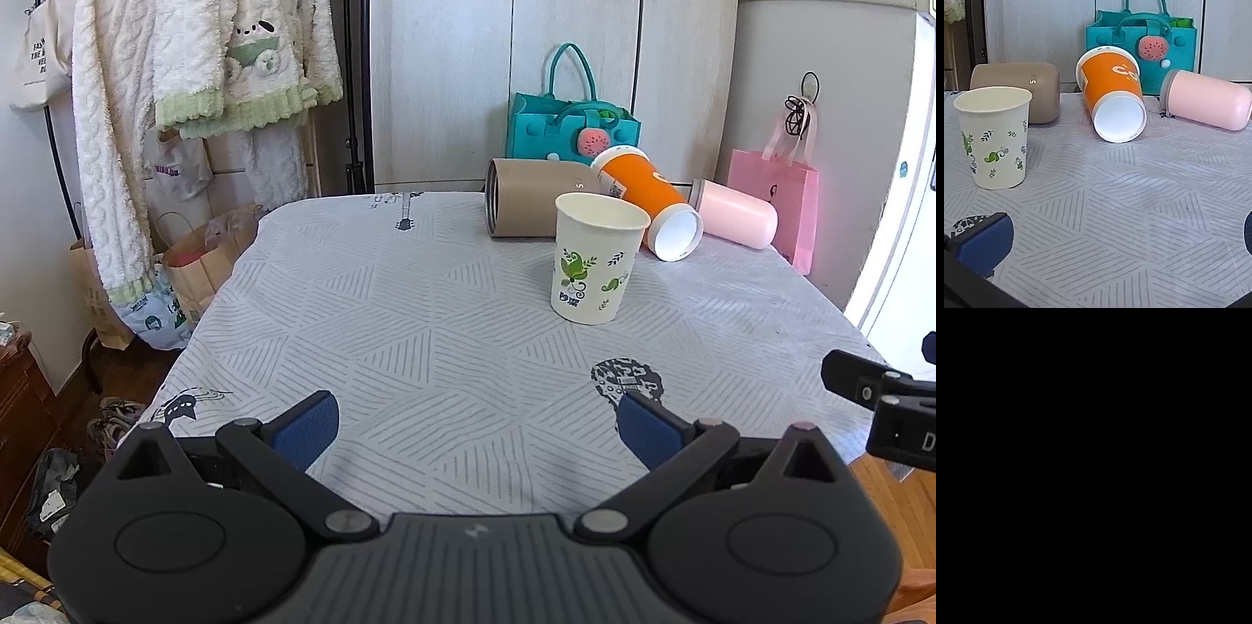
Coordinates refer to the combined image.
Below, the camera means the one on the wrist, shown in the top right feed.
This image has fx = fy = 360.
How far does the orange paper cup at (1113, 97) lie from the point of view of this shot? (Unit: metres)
approximately 0.374 m
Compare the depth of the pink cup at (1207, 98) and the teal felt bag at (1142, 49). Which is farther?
the teal felt bag
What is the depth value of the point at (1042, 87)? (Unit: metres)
approximately 0.402 m
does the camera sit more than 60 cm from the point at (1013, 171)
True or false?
false
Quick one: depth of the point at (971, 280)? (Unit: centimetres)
approximately 7.0 cm
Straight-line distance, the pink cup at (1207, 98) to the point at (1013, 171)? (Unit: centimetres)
approximately 24.9 cm
